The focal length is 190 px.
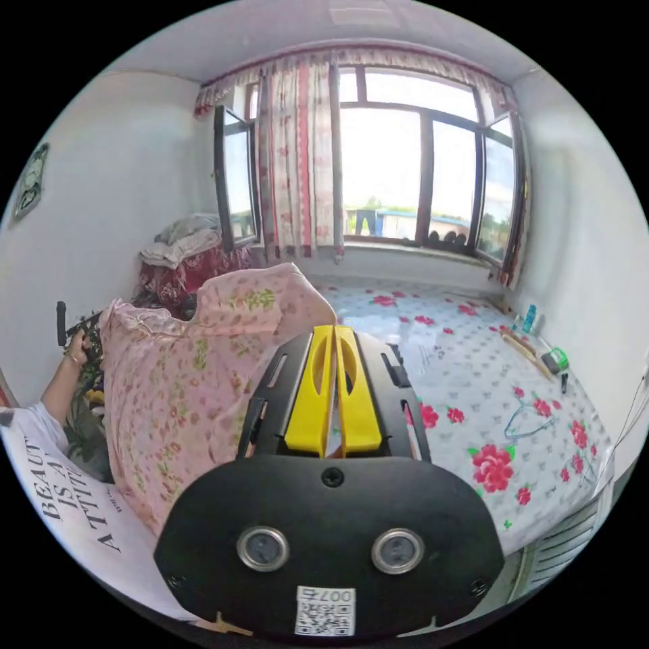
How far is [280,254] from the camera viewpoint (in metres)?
1.943

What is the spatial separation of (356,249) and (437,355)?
4.245 feet

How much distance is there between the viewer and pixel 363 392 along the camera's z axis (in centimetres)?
7.6

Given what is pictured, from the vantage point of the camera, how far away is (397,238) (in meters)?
1.875

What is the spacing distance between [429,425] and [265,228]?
7.230 feet

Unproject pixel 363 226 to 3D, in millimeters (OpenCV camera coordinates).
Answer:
(424, -1179, 1913)

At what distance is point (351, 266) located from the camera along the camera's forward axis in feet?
6.235

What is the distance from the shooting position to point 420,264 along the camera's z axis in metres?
1.740

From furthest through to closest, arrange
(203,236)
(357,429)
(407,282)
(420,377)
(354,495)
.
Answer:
(407,282)
(203,236)
(420,377)
(357,429)
(354,495)

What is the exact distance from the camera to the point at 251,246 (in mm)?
2024

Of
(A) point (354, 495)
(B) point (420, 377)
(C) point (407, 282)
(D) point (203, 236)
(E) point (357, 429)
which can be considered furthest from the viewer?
(C) point (407, 282)

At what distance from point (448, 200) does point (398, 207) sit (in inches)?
23.35

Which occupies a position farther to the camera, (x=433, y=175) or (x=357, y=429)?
(x=433, y=175)

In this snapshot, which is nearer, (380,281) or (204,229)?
(204,229)

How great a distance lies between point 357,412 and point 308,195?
6.706ft

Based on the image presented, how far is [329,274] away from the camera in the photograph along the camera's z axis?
6.574 ft

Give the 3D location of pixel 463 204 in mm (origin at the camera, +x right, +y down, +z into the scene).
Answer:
(1529, -1414, 1485)

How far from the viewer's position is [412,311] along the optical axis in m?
1.479

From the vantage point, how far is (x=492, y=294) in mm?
1678

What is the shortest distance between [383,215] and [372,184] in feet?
1.220

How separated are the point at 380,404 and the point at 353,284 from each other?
1956mm

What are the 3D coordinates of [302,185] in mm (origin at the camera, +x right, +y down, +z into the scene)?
(-223, -1431, 1527)

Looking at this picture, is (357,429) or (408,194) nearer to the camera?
(357,429)
